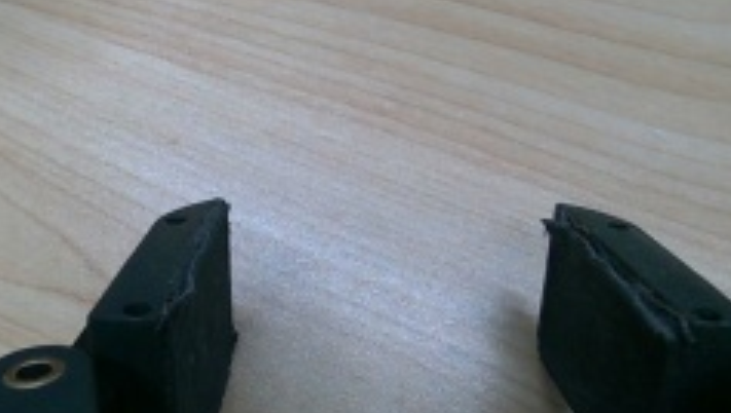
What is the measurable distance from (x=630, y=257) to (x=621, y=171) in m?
0.053

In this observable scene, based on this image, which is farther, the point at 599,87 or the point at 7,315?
the point at 599,87

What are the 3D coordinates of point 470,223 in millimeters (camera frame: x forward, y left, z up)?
(120, -18, -3)

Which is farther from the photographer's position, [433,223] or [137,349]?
[433,223]

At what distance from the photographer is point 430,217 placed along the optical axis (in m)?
0.120

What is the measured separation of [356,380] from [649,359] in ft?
0.154

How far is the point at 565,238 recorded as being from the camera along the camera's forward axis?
0.087 meters

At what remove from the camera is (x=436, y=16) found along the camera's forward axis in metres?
0.147

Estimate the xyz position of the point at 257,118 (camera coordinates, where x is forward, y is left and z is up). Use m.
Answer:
(0.130, 0.021, 0.017)

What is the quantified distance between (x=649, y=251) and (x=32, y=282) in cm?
9.4

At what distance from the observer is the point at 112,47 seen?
138mm

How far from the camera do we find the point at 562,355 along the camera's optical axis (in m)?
0.095

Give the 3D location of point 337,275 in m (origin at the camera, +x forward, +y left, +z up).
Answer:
(0.113, 0.005, -0.012)

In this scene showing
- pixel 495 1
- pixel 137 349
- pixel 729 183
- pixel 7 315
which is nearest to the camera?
pixel 137 349

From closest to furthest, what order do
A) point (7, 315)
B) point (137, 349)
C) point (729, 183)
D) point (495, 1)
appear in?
point (137, 349), point (7, 315), point (729, 183), point (495, 1)

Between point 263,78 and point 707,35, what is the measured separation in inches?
3.72

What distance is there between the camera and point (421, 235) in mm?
118

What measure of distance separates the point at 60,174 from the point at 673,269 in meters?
0.102

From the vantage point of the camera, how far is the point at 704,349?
6.6 cm

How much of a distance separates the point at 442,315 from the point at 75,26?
0.098 m

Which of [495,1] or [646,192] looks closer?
[646,192]

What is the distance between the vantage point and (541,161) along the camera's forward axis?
12.7 cm

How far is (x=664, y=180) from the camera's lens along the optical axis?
0.126 metres
